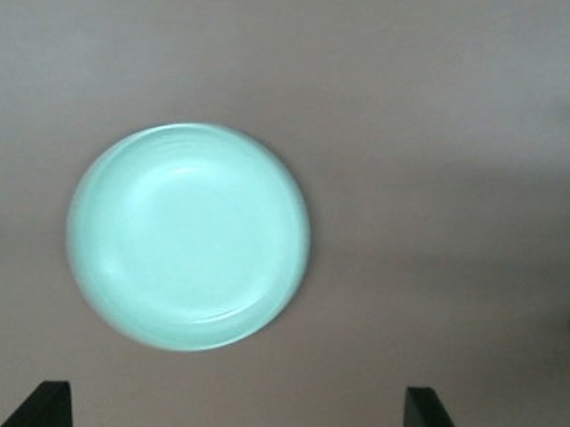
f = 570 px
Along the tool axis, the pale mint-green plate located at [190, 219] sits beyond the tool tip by 33.9 cm.
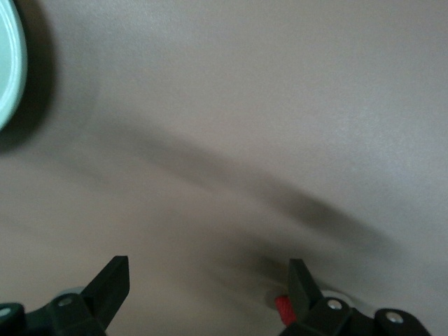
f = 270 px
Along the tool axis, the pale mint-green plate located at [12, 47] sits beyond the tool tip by 6.7 cm.
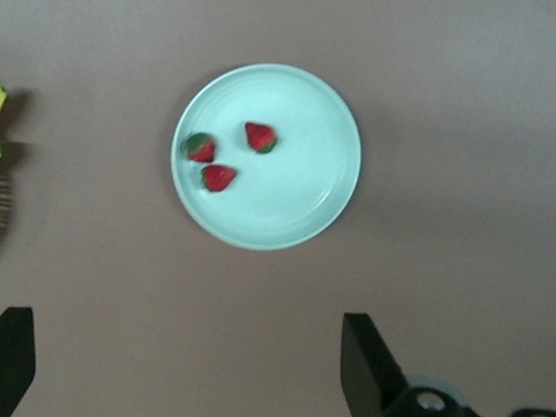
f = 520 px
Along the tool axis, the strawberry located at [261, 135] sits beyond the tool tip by 38.7 cm.
